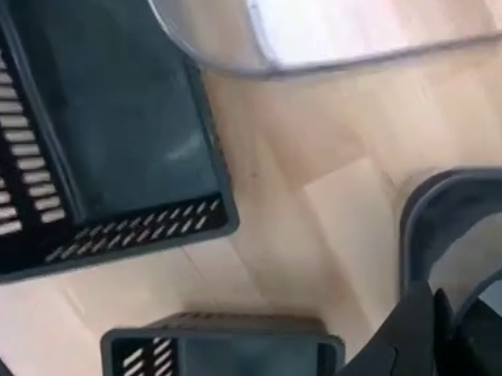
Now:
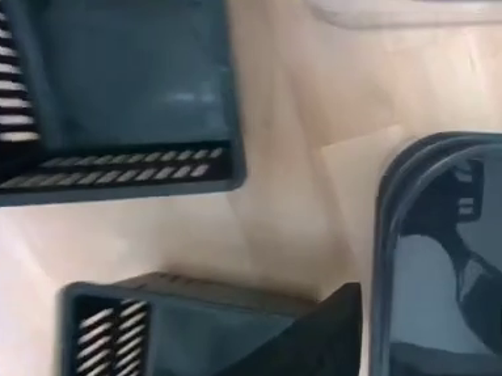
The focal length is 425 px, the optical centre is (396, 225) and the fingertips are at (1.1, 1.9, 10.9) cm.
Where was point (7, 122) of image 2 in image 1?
[42, 207]
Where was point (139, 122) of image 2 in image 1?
[147, 187]
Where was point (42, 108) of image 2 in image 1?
[67, 189]
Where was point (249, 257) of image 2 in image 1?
[256, 290]
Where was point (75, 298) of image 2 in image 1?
[112, 342]
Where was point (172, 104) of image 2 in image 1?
[171, 168]
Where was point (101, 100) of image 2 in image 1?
[114, 175]
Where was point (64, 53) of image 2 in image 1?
[79, 142]
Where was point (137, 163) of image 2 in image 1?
[150, 223]
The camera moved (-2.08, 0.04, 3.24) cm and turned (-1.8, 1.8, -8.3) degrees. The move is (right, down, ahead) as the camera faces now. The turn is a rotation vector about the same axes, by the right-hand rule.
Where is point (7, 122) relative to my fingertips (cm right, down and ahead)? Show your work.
Match in image 1: (42, 207)
Lens distortion: small
With the camera's turn undone = (42, 207) rotated by (1.8, -1.8, 8.3) degrees = (25, 139)
Parallax in x = 25 − 7 = 18 px
Pixels from centre = 25 − 396 = -371 px
Depth = (focal length × move right − pixels from centre × move ahead) / parallax = (425 × (-2.08) − (-371) × 3.24) / 18 = (-884 − (-1202.04)) / 18 = 318.04 / 18 = 17.7 cm
Right of the camera ≈ -16.4 cm
Down from the camera ≈ -4.3 cm
From the fingertips = (right, down, depth) − fingertips = (-16.4, -4.3, 17.7) − (1.1, 1.9, 10.9) = (-17.5, -6.2, 6.8) cm
If I closed now, would that point be between the fingertips? no
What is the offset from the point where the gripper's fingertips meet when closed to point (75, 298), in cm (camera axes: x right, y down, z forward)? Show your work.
Match in image 1: (112, 342)
Lens distortion: small
With the camera's turn undone = (112, 342) rotated by (1.8, -1.8, 8.3) degrees = (81, 287)
Parallax in y = 287 − 298 = -11 px
Pixels from centre = 287 − 225 = 62 px
Depth = (focal length × move down − pixels from centre × move ahead) / parallax = (425 × 0.04 − 62 × 3.24) / (-11) = (17 − 200.88) / (-11) = -183.88 / (-11) = 16.7 cm
Right of the camera ≈ -12.8 cm
Down from the camera ≈ 2.9 cm
From the fingertips = (right, down, depth) − fingertips = (-12.8, 2.9, 16.7) − (1.1, 1.9, 10.9) = (-13.9, 1.0, 5.8) cm
If I closed now, would that point be between the fingertips? no
